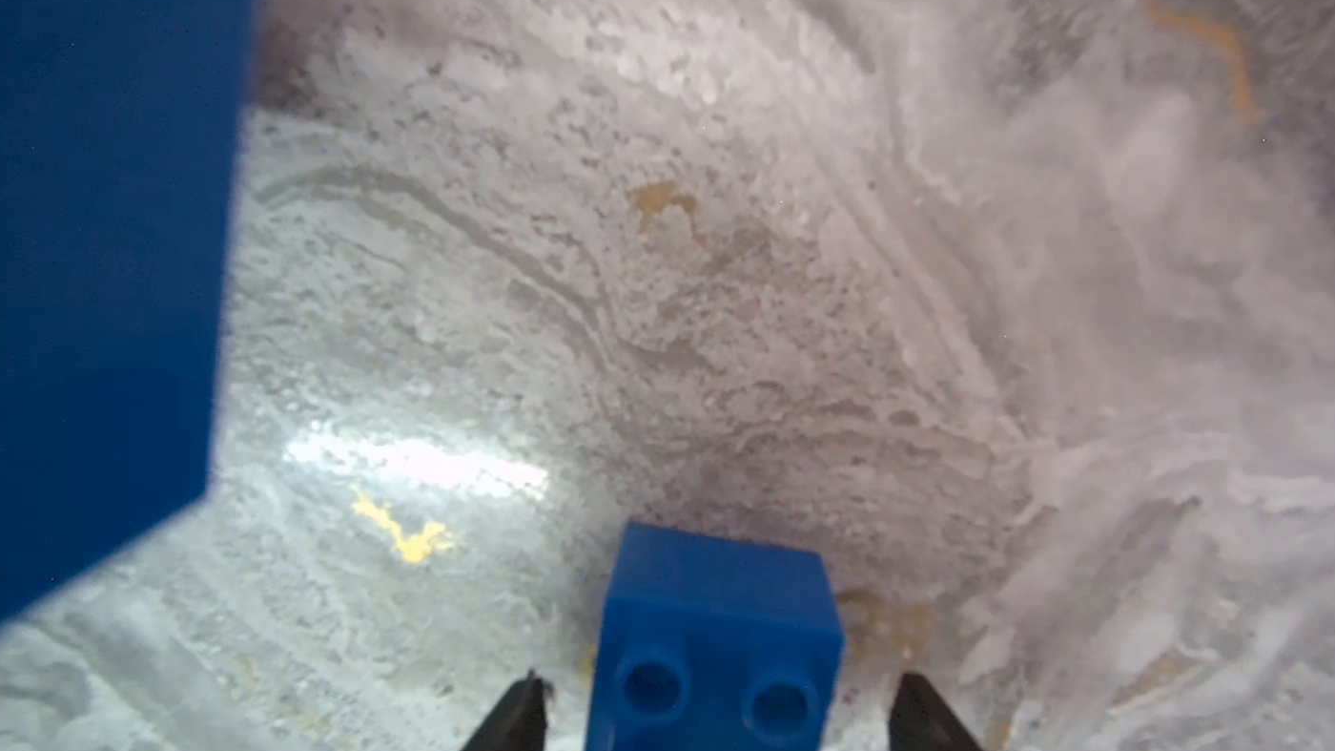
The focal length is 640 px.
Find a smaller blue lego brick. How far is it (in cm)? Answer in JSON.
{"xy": [718, 660], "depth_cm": 8.2}
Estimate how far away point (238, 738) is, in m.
0.11
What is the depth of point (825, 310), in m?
0.09
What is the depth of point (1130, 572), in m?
0.10
